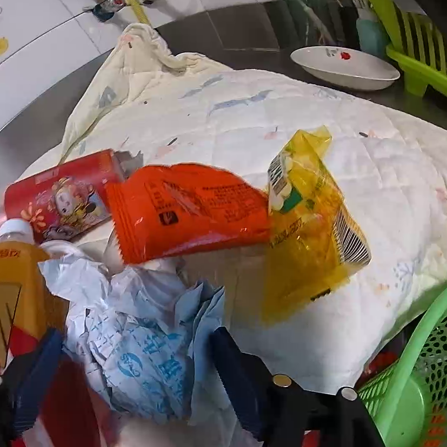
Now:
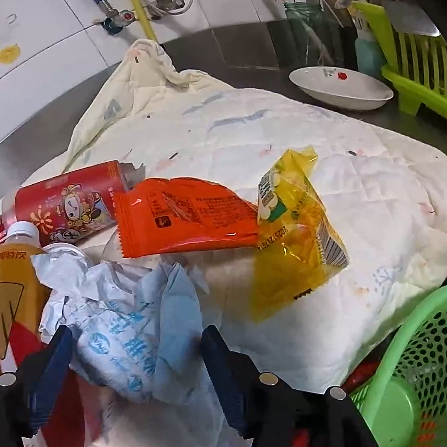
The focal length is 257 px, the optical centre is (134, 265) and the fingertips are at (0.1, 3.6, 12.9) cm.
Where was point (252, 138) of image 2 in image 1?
[255, 120]
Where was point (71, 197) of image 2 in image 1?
[63, 191]
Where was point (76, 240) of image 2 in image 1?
[71, 236]
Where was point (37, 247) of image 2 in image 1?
[31, 245]
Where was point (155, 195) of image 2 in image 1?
[155, 185]
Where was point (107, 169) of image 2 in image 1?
[99, 159]
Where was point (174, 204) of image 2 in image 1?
[179, 195]
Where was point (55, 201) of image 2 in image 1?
[46, 197]
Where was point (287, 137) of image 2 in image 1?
[292, 119]
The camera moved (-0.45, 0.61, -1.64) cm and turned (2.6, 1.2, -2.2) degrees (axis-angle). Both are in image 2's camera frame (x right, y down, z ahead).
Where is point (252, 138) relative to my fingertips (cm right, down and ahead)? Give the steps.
Same point in image 1: (255, 120)
Lens distortion: too large to triangulate
Estimated depth ≈ 24.1 cm
Right of the camera ≈ 13.2 cm
Down from the camera ≈ -14.3 cm
From the fingertips = (right, down, depth) − fingertips = (13.2, -14.3, 24.1) − (0.1, 3.6, 12.9) = (13.1, -17.9, 11.2) cm
Between the fingers? no
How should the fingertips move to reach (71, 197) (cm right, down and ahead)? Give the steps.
Same point in image 1: (63, 191)
Lens distortion: too large to triangulate
Estimated depth ≈ 21.3 cm
Right of the camera ≈ -5.5 cm
Down from the camera ≈ -5.9 cm
From the fingertips = (right, down, depth) − fingertips = (-5.5, -5.9, 21.3) − (0.1, 3.6, 12.9) = (-5.6, -9.5, 8.4) cm
Between the fingers? no
